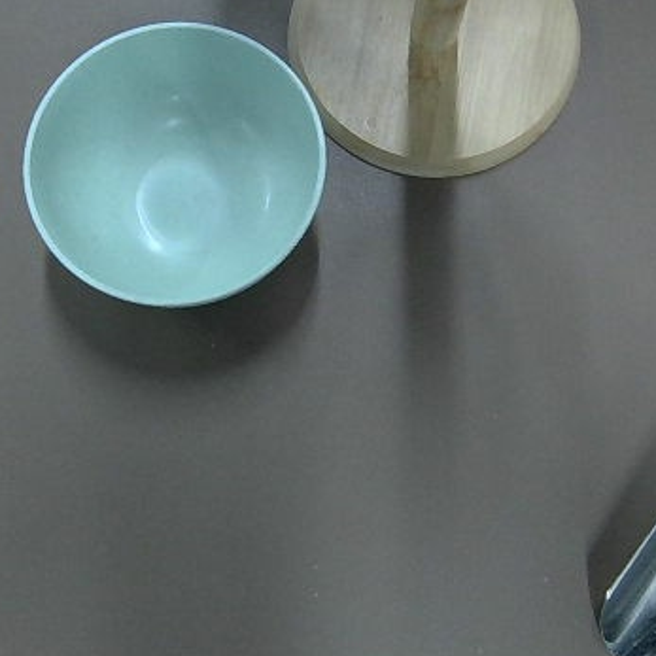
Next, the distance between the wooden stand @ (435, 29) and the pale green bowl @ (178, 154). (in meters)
0.14 meters.
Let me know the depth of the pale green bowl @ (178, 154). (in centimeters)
44 centimeters.
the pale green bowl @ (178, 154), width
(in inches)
5 inches.
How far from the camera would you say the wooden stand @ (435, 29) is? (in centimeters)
42 centimeters.
